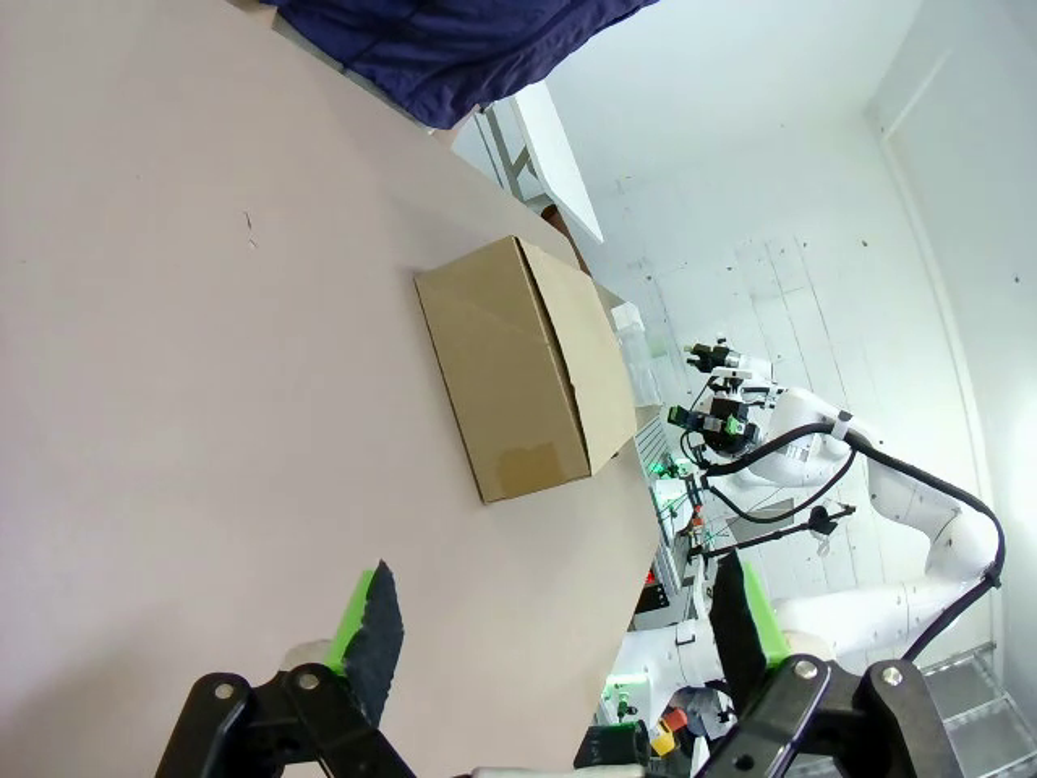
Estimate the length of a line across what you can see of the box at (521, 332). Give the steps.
Actual size ~ 17.2 cm
Edges: (494, 243), (567, 480)
Size in pixels = sqrt((567 - 494)**2 + (480 - 243)**2) = 248 px
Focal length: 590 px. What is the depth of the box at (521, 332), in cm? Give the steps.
Depth = focal length * actual size / size in pixels = 590 * 17.2 / 248 = 40.9 cm
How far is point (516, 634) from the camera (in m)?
0.42
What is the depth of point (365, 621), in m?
0.12
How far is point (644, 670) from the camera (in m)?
0.87
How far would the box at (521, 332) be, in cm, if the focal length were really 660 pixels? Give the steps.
Depth = focal length * actual size / size in pixels = 660 * 17.2 / 248 = 45.8 cm
